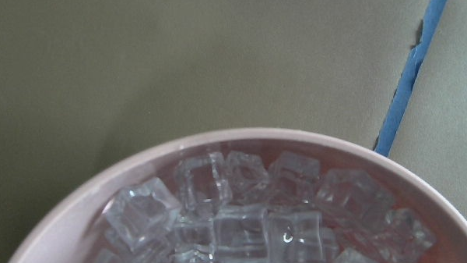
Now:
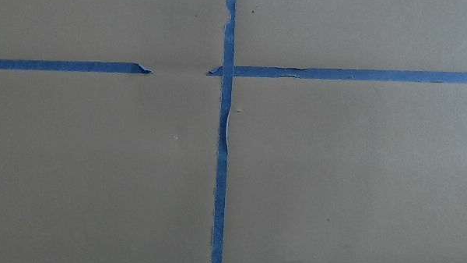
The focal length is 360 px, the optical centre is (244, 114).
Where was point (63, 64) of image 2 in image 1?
out of view
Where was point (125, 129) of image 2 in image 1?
out of view
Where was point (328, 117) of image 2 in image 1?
out of view
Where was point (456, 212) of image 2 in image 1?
[79, 49]
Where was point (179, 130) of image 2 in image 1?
out of view
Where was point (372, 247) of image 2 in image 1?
out of view
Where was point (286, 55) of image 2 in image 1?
out of view
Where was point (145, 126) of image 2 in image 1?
out of view
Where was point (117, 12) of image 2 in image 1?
out of view
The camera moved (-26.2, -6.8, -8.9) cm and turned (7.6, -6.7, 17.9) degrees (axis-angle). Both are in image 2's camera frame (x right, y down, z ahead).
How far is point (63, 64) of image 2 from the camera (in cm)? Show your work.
In image 1: out of view, so can't triangulate
Depth by eye ≈ 34.9 cm
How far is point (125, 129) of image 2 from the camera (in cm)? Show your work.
In image 1: out of view, so can't triangulate
Depth by eye ≈ 34.0 cm
